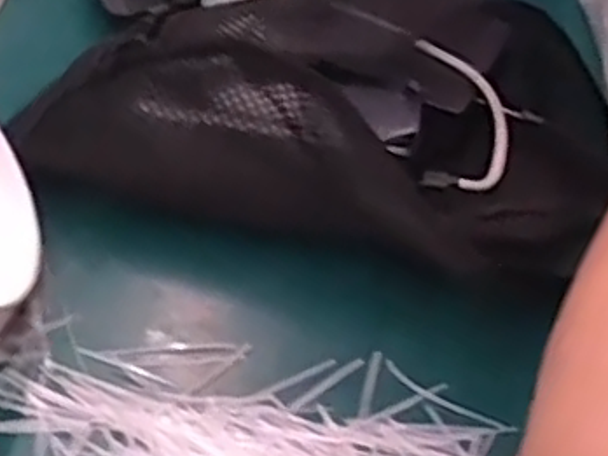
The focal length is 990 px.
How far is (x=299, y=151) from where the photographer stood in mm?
402

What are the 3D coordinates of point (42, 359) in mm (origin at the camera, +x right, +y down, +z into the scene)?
(-100, 50, 377)

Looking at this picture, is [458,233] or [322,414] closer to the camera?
[322,414]

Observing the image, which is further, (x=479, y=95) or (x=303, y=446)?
(x=479, y=95)

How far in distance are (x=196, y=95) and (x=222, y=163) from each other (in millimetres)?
32

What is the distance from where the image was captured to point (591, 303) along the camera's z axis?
0.887 ft

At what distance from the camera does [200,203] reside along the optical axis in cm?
41.8

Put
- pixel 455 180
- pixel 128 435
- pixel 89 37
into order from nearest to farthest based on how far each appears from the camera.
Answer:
pixel 128 435 < pixel 455 180 < pixel 89 37

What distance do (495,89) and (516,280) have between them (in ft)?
0.337

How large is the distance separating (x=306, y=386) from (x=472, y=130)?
0.149 metres

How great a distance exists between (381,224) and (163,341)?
0.327 feet

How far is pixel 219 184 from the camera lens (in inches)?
16.19

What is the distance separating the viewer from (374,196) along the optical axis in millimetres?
405

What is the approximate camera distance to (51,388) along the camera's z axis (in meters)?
0.368

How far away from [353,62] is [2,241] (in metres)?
0.184

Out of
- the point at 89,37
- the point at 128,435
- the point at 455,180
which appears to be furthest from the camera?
the point at 89,37

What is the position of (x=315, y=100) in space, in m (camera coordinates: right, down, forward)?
(0.005, -0.052, 0.403)

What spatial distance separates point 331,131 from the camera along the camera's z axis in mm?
402

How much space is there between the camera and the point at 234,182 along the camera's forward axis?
409 mm

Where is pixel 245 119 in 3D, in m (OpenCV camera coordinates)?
(-0.024, -0.045, 0.412)

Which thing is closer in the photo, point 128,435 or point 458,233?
point 128,435

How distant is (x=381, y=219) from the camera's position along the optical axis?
40.6 cm

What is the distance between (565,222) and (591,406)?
206mm
